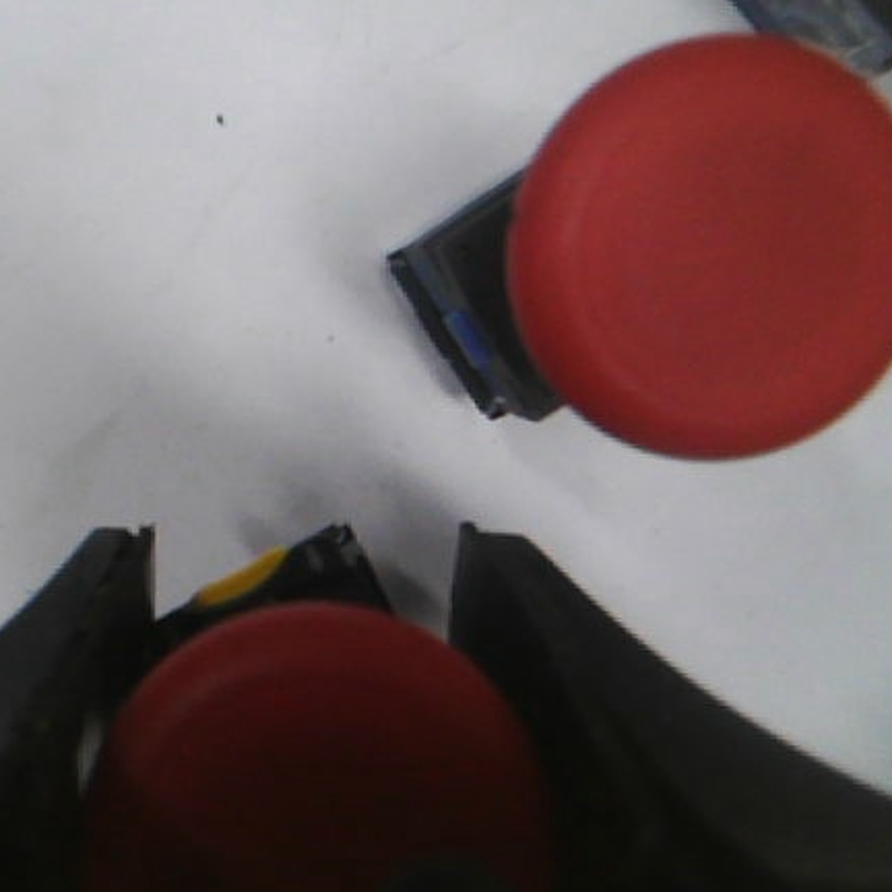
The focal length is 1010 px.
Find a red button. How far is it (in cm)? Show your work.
Position in the image: (723, 228)
Edges: (719, 38), (719, 455)
Apparent size = 455 − 38 = 417 px
Actual size ≈ 3.7 cm
Distance = focal length × actual size ÷ apparent size = 1010 × 3.7 ÷ 417 = 9.0 cm
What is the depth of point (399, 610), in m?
0.17
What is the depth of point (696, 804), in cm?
6.8
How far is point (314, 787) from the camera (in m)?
0.09
